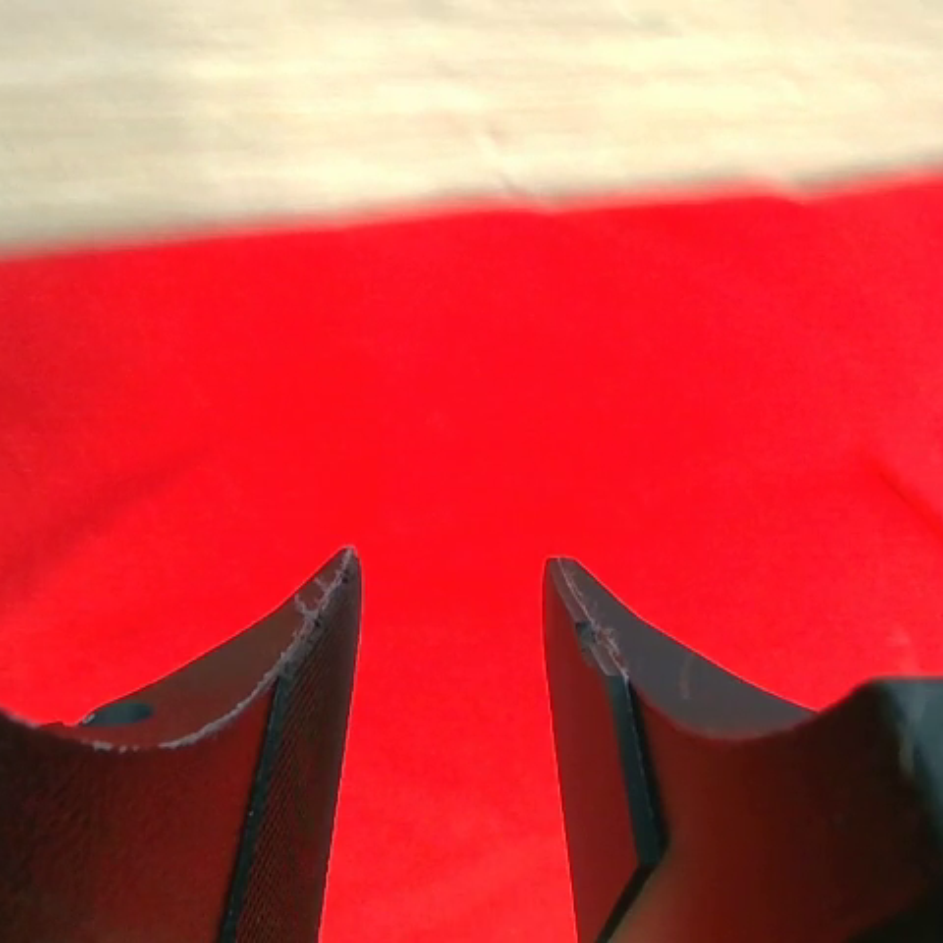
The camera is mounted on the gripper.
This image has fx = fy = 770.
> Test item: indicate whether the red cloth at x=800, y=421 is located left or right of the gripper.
right
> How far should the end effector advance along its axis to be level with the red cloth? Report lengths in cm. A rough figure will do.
13
